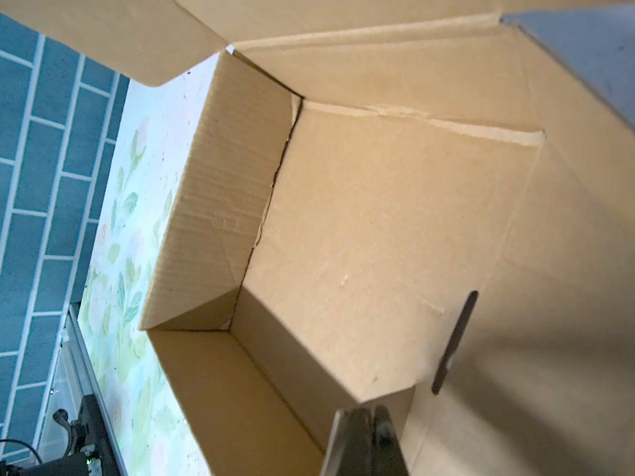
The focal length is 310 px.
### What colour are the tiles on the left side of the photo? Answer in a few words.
Blue with white lines

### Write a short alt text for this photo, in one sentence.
A view from above into an open, empty cardboard box on a surface with a leafy pattern.

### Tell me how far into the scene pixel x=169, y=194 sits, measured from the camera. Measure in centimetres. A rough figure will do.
35

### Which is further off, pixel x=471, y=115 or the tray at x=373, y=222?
tray at x=373, y=222

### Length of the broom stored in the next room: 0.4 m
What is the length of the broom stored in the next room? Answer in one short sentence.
The broom is 0.4 m long.

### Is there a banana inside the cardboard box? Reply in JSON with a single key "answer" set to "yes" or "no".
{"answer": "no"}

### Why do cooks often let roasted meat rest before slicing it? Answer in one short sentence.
Resting helps the meat keep more of its juices when it is cut.

